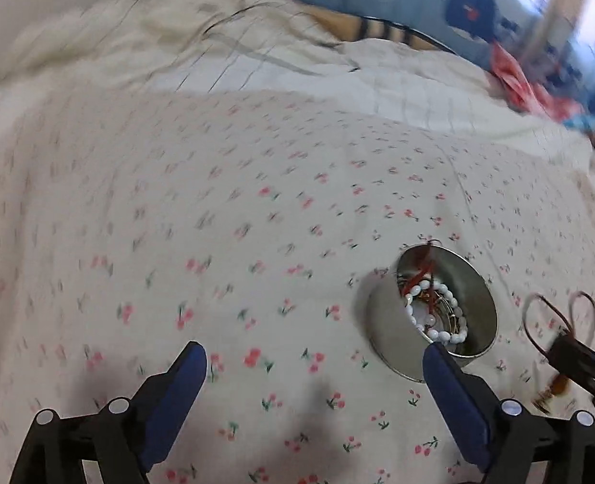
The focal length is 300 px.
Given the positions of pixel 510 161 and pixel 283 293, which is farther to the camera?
pixel 510 161

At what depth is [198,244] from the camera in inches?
8.81

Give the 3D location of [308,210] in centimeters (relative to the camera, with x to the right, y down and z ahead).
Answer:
(1.0, -2.9, 27.3)

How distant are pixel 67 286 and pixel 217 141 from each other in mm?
228

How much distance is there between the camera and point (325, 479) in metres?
0.134

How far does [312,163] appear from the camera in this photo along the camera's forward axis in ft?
1.046

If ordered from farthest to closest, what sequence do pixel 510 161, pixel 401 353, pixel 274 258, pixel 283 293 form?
pixel 510 161 → pixel 274 258 → pixel 283 293 → pixel 401 353

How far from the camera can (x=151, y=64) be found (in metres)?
0.462

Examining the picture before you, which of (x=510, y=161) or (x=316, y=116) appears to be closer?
(x=316, y=116)

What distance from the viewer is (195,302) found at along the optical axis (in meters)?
0.197

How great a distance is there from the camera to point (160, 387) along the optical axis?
0.079 metres

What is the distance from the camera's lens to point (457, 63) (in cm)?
70.5

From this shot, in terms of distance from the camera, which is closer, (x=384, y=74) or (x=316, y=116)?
(x=316, y=116)

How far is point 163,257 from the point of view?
0.692 ft

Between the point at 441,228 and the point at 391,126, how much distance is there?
0.229 meters

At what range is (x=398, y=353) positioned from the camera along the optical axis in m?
0.183

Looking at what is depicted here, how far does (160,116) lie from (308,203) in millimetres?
267

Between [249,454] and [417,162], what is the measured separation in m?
0.380

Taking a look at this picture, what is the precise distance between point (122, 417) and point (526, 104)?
1004mm

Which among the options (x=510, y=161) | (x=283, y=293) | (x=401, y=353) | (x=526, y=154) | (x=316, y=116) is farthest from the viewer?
(x=526, y=154)

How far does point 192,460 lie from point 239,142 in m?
0.313

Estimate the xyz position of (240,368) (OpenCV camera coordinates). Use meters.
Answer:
(-0.037, 0.079, 0.172)

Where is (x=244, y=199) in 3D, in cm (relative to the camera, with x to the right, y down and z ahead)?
(-4.7, -3.9, 26.1)
